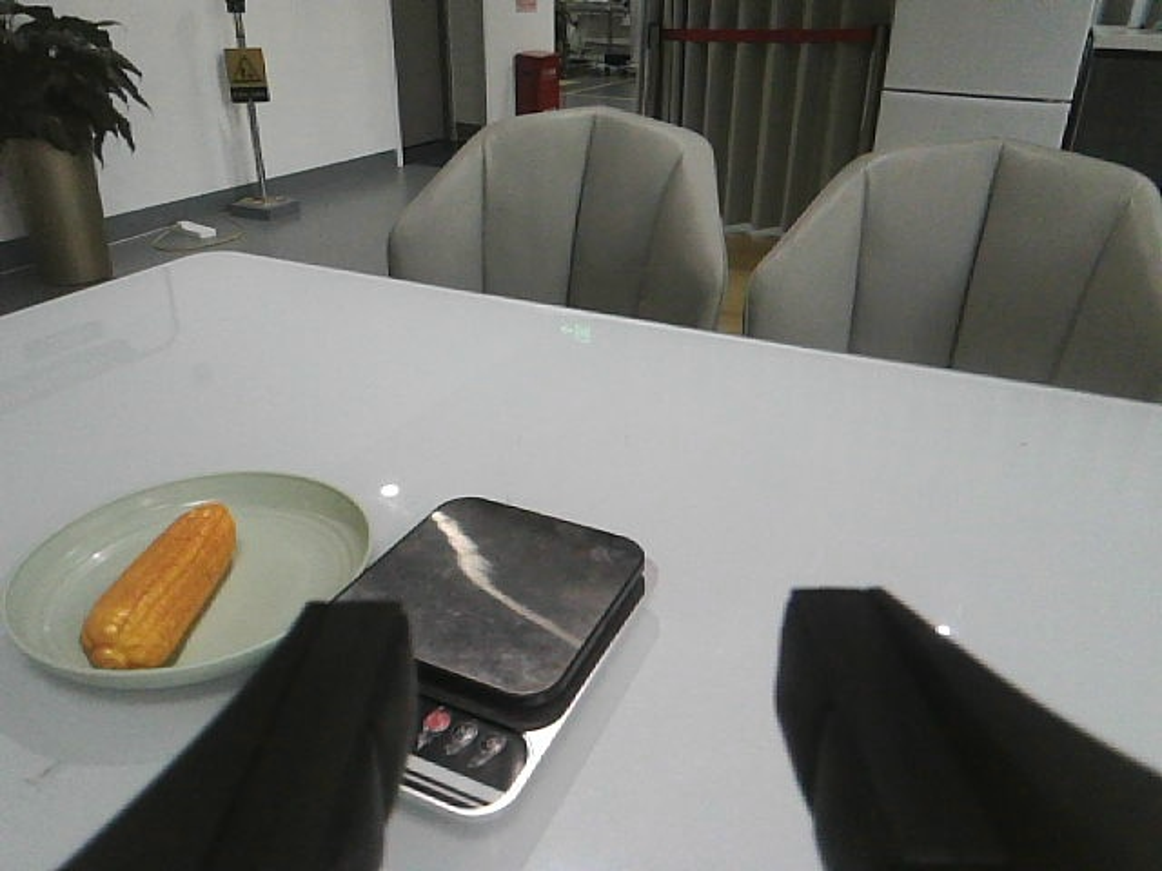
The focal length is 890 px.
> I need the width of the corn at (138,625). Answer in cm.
~4.5 cm.
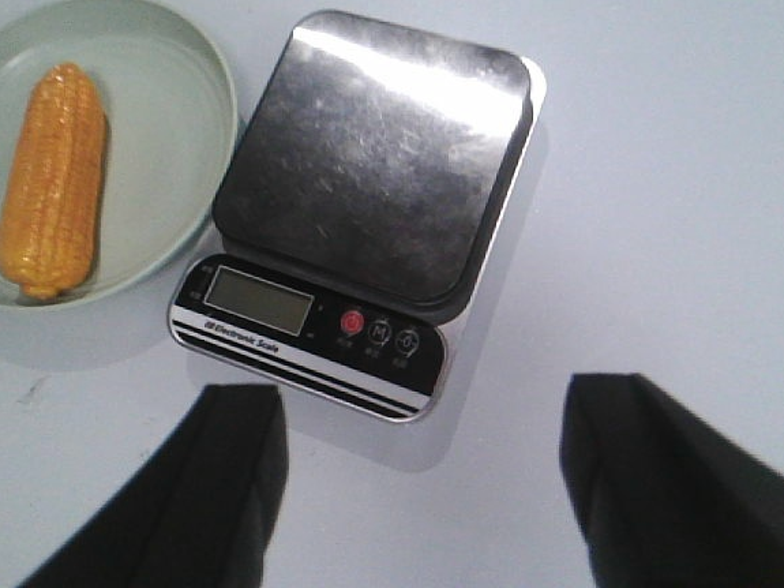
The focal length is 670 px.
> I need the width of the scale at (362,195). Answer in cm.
~14.2 cm.
